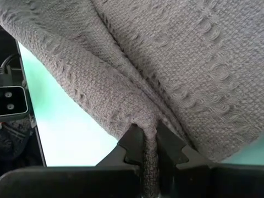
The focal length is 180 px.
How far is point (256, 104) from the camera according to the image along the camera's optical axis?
0.097 metres

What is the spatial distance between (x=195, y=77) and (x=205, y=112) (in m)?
0.023

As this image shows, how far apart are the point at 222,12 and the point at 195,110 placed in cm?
5.9

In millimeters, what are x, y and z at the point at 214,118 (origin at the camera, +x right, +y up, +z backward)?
(50, -12, -108)

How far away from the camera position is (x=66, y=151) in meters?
0.216

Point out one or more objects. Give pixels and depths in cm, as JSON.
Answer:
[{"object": "towel", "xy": [149, 117], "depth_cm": 9.9}]

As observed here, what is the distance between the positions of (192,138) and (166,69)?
49 millimetres

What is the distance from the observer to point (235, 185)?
35mm

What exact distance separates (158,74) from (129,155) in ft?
0.249

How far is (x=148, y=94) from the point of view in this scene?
0.122 m

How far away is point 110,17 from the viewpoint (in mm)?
150

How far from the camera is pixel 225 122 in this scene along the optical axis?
0.105m

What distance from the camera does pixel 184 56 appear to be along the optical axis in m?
0.119

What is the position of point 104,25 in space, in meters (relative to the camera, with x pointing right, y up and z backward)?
(-0.024, 0.063, -0.154)

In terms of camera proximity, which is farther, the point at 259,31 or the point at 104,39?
the point at 104,39

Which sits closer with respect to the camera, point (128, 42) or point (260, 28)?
point (260, 28)

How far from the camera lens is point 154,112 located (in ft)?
0.338

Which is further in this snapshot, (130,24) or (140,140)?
(130,24)
